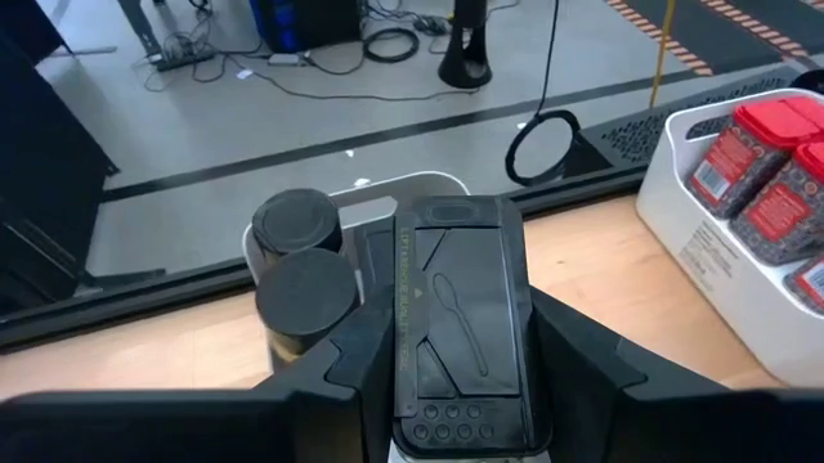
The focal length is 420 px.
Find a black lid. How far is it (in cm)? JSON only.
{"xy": [296, 220], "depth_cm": 21.1}
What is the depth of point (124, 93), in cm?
197.1
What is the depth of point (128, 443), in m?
0.035
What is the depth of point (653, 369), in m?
0.062
